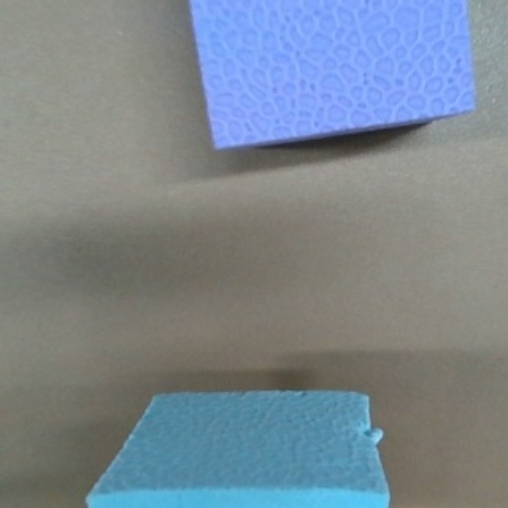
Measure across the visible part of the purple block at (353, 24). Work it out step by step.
True size ≈ 5.6 cm
Edges: (193, 38), (469, 15)
Apparent size = √((469 - 193)² + (38 - 15)²) = 277 px
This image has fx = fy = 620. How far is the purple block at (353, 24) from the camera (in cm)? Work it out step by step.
Depth = focal length · true size / apparent size = 620 · 5.6 / 277 = 12.5 cm
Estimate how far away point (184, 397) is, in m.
0.156
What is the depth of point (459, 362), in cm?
20.3
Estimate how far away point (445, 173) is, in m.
0.187
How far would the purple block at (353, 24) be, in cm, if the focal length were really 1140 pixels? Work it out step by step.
Depth = focal length · true size / apparent size = 1140 · 5.6 / 277 = 23.0 cm
